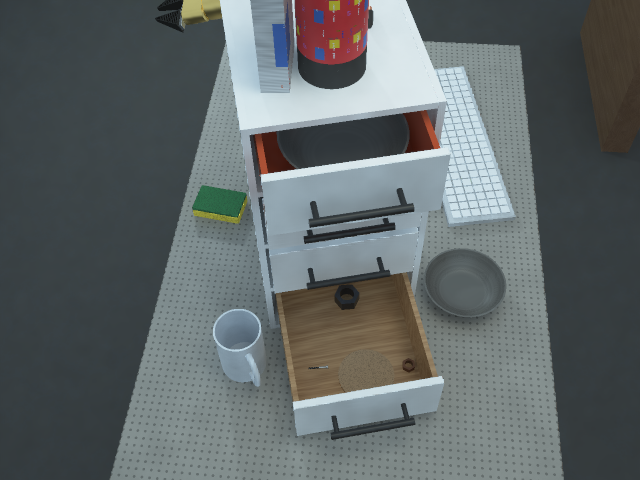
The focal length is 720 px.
How far away from the viewer does the keyboard at (469,158) sit?
About 1.47 m.
What's the distance to the spot at pixel (549,221) from the camera position?
About 2.39 m.
How far away from the viewer does the nut at (349,291) sit?
About 1.28 m.
The spot at pixel (399,310) and the bowl at (465,282): distance?
About 0.14 m.
Using depth, how far is the nut at (349,291) from the mug at (239,336)?
About 0.21 m.
At what distance from the camera does the bowl at (465,282) appear?
About 1.31 m.
Is the mug at (239,336) out past 3 m from the camera? Write 1 for yes and 0 for no.
0
Is the distance from the camera to the spot at pixel (394,368) greater than the distance to the spot at pixel (268,25)? Write 1 for yes and 0 for no.
1
